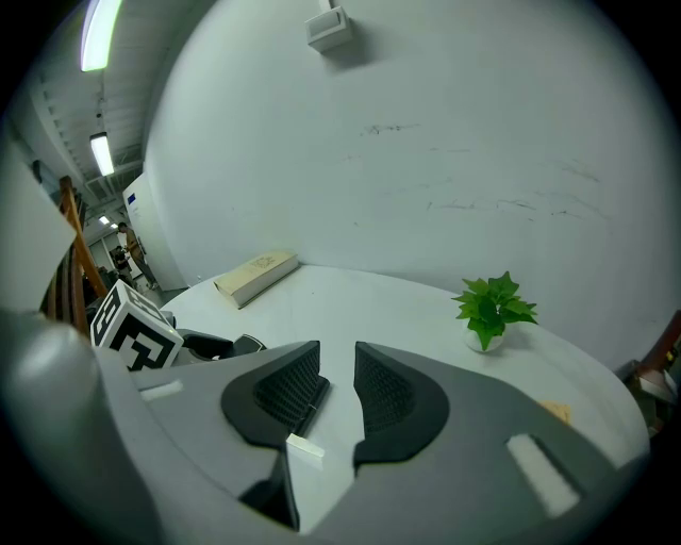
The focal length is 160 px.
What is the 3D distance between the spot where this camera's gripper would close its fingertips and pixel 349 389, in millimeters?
123

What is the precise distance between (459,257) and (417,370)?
316mm

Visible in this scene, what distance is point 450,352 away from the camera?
0.19 m

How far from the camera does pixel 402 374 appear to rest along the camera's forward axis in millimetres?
66

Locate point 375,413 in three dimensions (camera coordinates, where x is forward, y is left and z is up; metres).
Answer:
(0.078, -0.021, -0.090)

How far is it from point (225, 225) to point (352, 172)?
2.115 feet

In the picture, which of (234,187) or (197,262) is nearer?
(234,187)

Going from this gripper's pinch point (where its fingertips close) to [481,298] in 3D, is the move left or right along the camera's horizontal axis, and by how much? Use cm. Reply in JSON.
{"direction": "right", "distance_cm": 18.4}

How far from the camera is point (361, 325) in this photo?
26.6cm

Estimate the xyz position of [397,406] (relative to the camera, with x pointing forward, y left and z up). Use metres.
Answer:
(0.061, -0.028, -0.067)

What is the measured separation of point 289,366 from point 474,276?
15.22 inches

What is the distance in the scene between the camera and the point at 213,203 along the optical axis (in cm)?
60.7

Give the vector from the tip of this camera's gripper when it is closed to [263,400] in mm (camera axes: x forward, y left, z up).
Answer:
(-54, 25, -3)

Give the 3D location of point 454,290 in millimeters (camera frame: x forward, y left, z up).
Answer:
(325, -265, -51)

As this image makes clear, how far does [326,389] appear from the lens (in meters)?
0.17

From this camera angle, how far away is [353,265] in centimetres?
42.3

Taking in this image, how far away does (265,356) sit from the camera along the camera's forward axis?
7.5 centimetres

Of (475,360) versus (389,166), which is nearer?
(475,360)

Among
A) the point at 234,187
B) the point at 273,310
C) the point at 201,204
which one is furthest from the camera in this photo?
the point at 201,204

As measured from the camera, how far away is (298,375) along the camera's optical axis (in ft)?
0.26

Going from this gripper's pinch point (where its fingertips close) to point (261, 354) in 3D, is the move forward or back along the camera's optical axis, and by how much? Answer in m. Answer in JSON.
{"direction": "back", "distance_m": 0.031}

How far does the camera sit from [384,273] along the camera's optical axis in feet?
1.28

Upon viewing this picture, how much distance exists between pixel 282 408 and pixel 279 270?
1.313 feet

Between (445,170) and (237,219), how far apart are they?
68.8cm

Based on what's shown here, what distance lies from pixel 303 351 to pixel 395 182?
320 millimetres

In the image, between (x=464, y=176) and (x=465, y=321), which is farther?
(x=464, y=176)

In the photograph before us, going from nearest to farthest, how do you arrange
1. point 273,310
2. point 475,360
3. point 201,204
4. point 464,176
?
point 475,360
point 464,176
point 273,310
point 201,204
